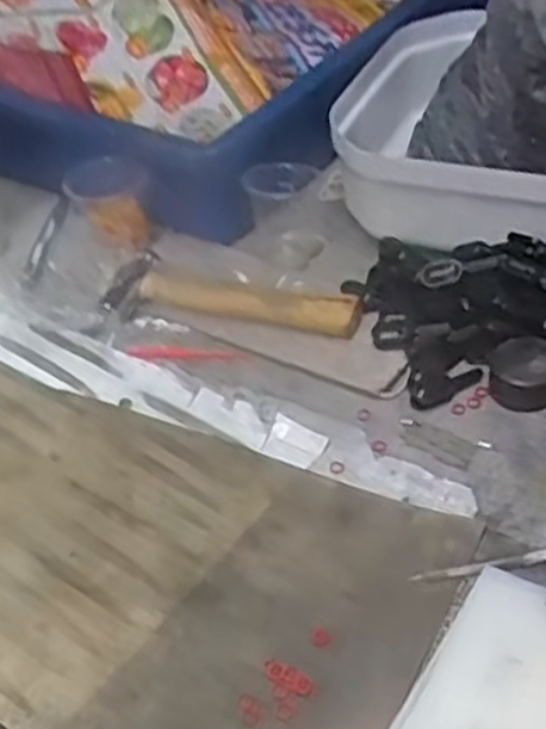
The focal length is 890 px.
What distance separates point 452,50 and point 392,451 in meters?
0.318

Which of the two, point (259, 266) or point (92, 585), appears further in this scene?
point (259, 266)

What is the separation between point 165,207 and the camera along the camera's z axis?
0.627 m

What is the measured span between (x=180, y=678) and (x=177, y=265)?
0.299m

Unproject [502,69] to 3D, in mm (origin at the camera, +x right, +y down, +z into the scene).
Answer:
(128, -158, 520)

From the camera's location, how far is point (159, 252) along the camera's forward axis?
61.3cm

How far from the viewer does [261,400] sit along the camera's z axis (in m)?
0.501

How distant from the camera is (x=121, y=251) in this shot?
0.595 meters

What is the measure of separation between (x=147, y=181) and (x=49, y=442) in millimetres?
207

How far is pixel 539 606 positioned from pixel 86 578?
0.690ft

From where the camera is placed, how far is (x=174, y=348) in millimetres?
542

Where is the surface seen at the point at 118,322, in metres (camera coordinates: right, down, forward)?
(-0.091, -0.022, 0.549)

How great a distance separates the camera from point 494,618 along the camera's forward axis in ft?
1.175

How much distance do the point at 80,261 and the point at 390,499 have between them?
27.8 cm

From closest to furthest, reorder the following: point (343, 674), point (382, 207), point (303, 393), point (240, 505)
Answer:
point (343, 674) → point (240, 505) → point (303, 393) → point (382, 207)

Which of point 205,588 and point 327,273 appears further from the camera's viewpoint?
point 327,273

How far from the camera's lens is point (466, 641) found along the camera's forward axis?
350 millimetres

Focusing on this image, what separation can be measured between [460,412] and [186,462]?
0.149m

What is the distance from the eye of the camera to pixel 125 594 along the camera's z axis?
40.7 centimetres

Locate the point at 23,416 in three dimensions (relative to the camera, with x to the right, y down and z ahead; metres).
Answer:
(-0.141, 0.032, 0.514)

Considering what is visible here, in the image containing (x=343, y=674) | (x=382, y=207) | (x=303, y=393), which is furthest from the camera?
(x=382, y=207)

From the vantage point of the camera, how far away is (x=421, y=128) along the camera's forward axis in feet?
2.062

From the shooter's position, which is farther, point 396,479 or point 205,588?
point 396,479
